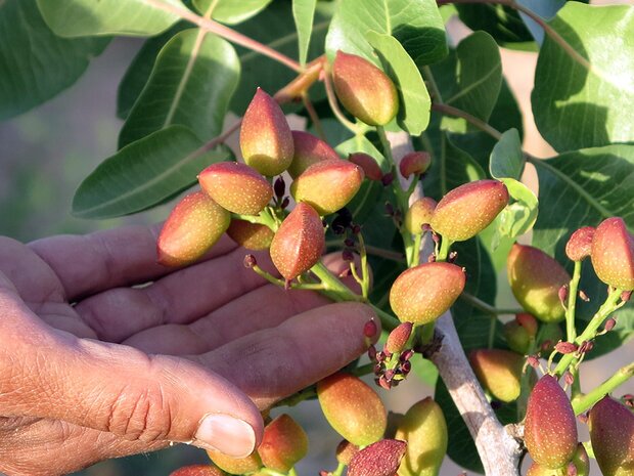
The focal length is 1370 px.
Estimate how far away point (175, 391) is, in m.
0.35
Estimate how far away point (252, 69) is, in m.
0.47
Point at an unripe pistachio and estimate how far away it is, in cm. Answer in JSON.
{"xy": [550, 425], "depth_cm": 33.5}
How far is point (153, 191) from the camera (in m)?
0.43
